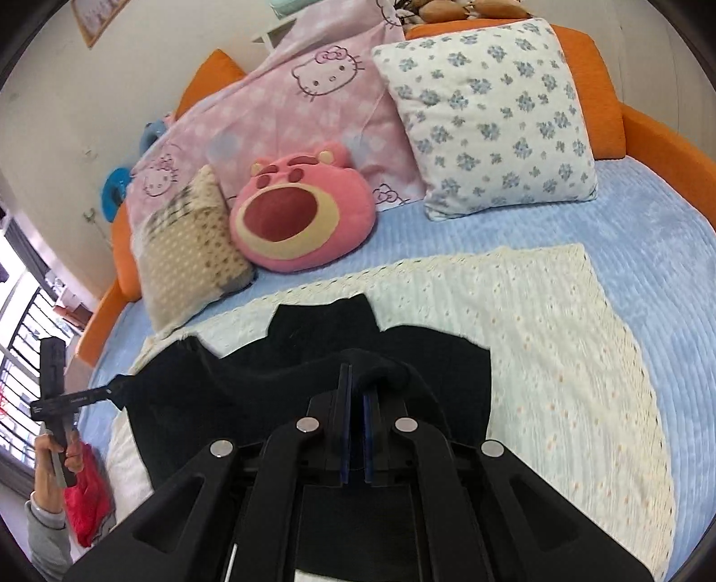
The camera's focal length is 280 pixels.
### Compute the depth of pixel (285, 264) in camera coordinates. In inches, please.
22.8 inches

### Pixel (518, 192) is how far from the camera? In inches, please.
17.6 inches

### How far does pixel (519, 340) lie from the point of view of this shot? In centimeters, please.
29.2 centimeters

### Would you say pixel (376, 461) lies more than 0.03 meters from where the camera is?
Yes

